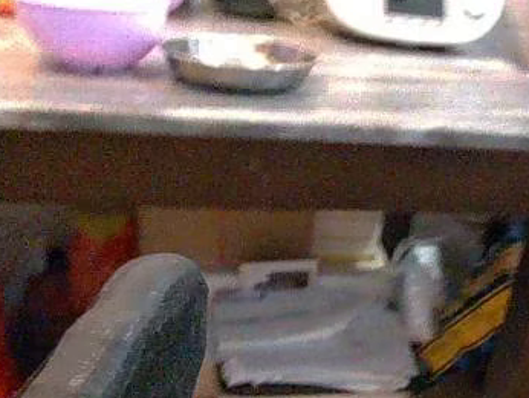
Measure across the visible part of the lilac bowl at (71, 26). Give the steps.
Real size: about 12.6 cm
Edge pixels: (20, 23), (161, 33)
Size in the image = sqrt((161 - 20)^2 + (33 - 23)^2) = 141 px
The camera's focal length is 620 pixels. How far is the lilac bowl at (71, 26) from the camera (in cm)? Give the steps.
Distance = focal length * real size / size in the image = 620 * 12.6 / 141 = 55.4 cm
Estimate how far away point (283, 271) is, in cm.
109.2
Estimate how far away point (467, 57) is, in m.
0.91
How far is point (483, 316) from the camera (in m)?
1.11
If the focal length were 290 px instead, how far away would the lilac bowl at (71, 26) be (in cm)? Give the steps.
Distance = focal length * real size / size in the image = 290 * 12.6 / 141 = 25.9 cm
